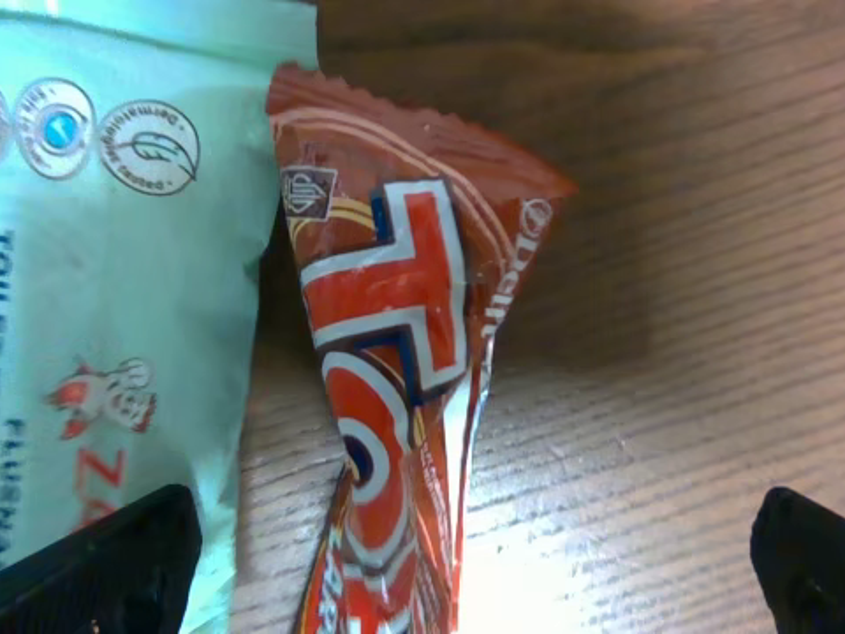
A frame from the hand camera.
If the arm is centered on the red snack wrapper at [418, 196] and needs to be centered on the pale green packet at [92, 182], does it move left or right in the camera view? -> left
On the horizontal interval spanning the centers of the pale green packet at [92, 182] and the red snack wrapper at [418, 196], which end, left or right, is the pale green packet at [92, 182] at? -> left
